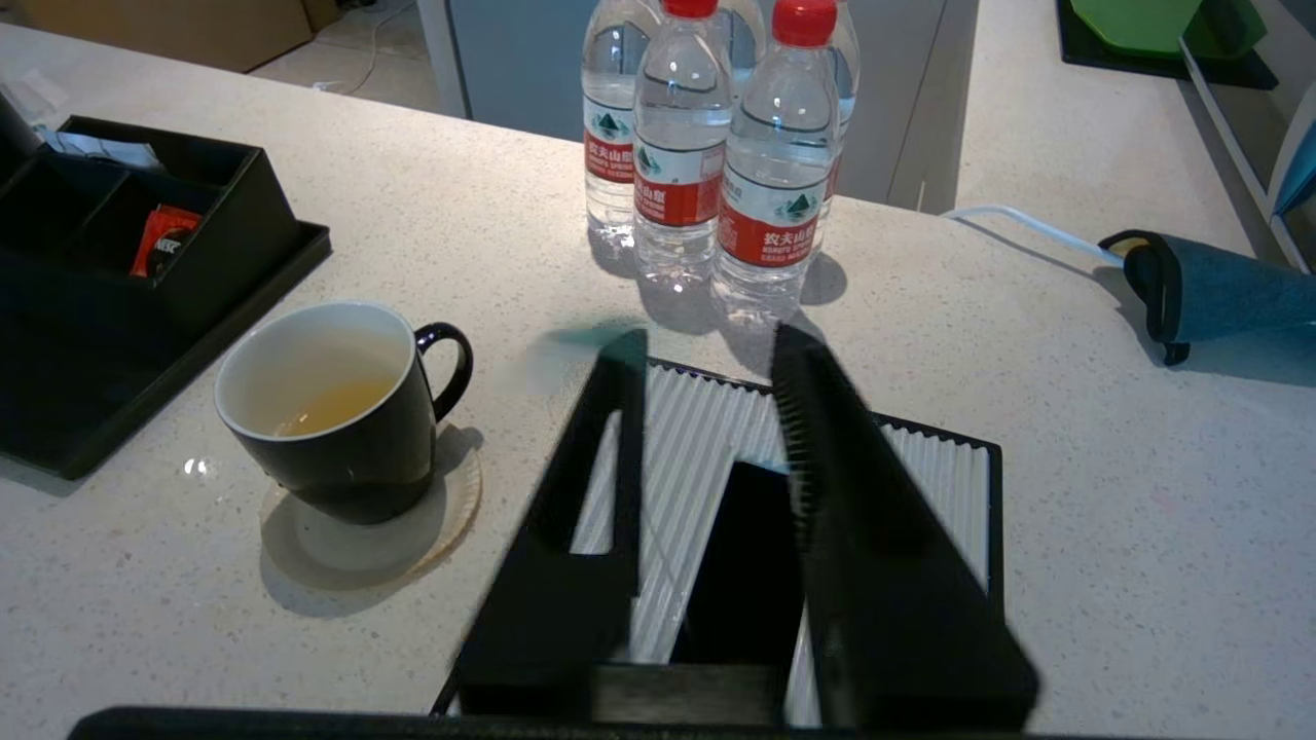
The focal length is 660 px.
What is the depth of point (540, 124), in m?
1.779
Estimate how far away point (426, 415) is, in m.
0.338
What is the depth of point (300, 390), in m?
0.344
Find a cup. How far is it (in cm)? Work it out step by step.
Position in the image: (313, 399)
Opposite edges: (298, 496), (372, 303)
Size in pixels = sqrt((372 - 298)**2 + (496 - 303)**2) = 207 px
Physical size ~ 10.2 cm
Distance = focal length * physical size / size in pixels = 660 * 10.2 / 207 = 32.5 cm
